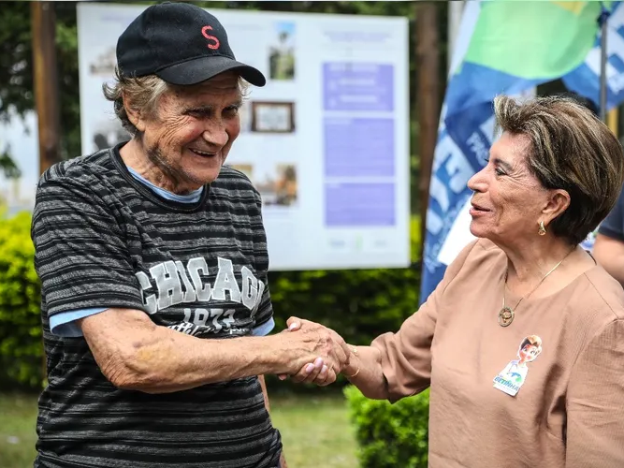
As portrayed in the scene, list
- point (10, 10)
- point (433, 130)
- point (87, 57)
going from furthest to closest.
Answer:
point (10, 10) > point (433, 130) > point (87, 57)

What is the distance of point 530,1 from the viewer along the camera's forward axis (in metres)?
3.94

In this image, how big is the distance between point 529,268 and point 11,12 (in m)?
7.97

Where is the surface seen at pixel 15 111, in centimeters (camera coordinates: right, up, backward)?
(-331, 136, -932)

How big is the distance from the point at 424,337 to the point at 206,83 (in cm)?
102

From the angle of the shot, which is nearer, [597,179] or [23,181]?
[597,179]

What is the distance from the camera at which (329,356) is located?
2312mm

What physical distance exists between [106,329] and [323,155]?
336 cm

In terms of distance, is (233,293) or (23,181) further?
(23,181)

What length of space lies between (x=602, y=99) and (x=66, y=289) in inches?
122

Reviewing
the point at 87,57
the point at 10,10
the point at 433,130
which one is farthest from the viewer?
the point at 10,10

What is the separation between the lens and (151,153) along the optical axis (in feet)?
7.02

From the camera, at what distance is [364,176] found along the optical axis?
516 cm

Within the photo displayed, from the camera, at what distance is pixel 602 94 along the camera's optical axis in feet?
13.3

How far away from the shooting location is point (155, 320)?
6.63 feet

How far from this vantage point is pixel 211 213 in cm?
222

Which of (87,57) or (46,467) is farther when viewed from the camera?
(87,57)

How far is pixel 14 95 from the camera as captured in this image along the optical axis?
9217 mm

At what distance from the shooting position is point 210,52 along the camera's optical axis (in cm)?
209

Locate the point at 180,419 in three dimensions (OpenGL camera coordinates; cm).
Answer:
(-33, -47, -208)

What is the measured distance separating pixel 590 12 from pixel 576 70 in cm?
29

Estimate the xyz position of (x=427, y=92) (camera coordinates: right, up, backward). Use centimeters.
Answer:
(86, 106, -607)

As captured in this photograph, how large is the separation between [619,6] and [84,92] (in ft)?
9.66
